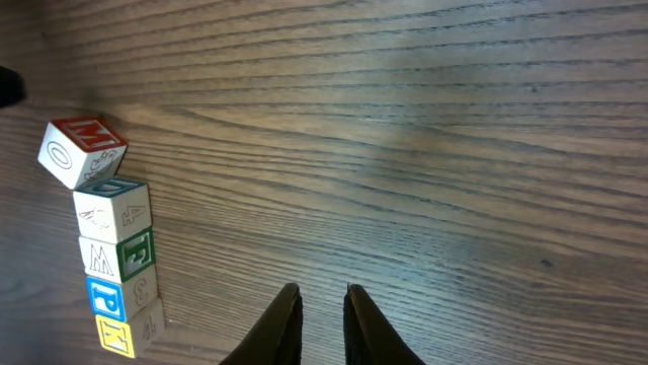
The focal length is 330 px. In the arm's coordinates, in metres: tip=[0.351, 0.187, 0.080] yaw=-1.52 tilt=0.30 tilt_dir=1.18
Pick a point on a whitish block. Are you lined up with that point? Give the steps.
Whitish block: pixel (82, 147)
Where the gripper would land: (366, 200)
Gap right in the image ≈ -0.162 m
Gap up in the image ≈ 0.023 m
Image right, in the arm's axes = (cos(yaw), sin(yaw)) = (cos(-1.52), sin(-1.52)) = (0.051, -0.999)
Image up, in the arm's axes = (-sin(yaw), cos(yaw)) = (0.999, 0.051)
Move = gap right × image right + gap up × image up = -0.162 × (0.051, -0.999) + 0.023 × (0.999, 0.051) = (0.015, 0.163) m
Goal = tip + move = (0.351, 0.187) + (0.015, 0.163) = (0.366, 0.350) m
Distance to move = √(0.015² + 0.163²) = 0.164 m
Lined up (within 0.02 m)? 0.164 ≥ 0.02, so no
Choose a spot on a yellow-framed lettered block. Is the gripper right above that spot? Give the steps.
Yellow-framed lettered block: pixel (127, 338)
Where the gripper would land: (366, 200)
Gap right in the image ≈ -0.156 m
Gap up in the image ≈ -0.109 m
Image right, in the arm's axes = (cos(yaw), sin(yaw)) = (cos(-1.52), sin(-1.52)) = (0.051, -0.999)
Image up, in the arm's axes = (-sin(yaw), cos(yaw)) = (0.999, 0.051)
Move = gap right × image right + gap up × image up = -0.156 × (0.051, -0.999) + (-0.109) × (0.999, 0.051) = (-0.117, 0.150) m
Goal = tip + move = (0.351, 0.187) + (-0.117, 0.150) = (0.234, 0.337) m
Distance to move = √((-0.117)² + 0.150²) = 0.190 m
Lined up (within 0.02 m)? 0.190 ≥ 0.02, so no
